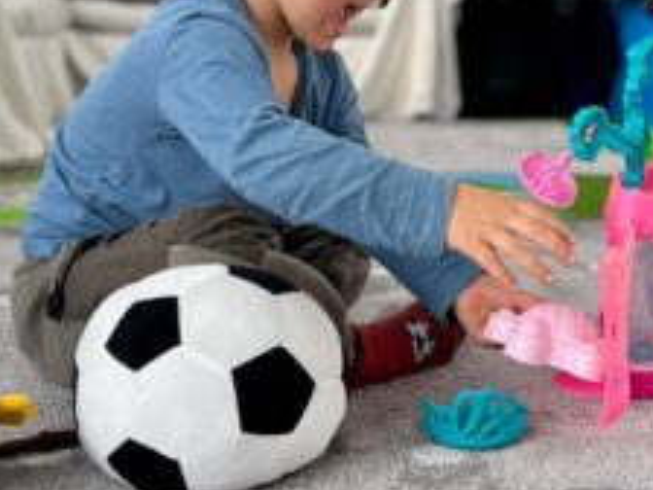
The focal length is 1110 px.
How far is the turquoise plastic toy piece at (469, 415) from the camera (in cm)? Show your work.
Opposite edges: (421, 424), (530, 416)
Actual span ≈ 9.0 cm
Span in pixels = √((530 - 421)² + (424 - 416)²) = 109 px
Depth = focal length × actual span / span in pixels = 1110 × 9.0 / 109 = 91.7 cm
